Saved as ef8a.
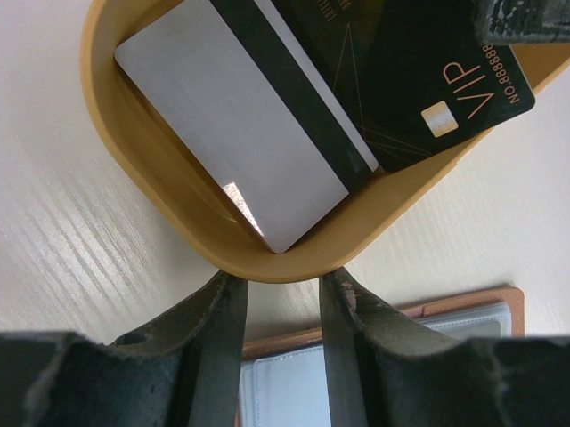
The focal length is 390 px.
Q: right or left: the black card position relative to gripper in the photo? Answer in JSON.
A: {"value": "right"}
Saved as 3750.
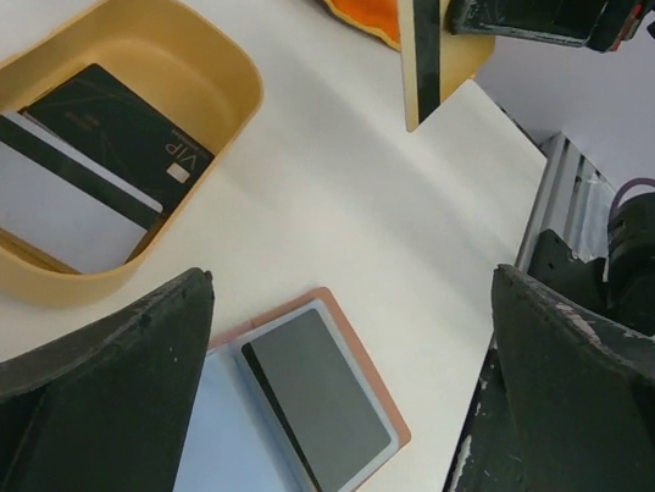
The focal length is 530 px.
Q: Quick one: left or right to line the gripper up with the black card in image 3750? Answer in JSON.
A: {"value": "left"}
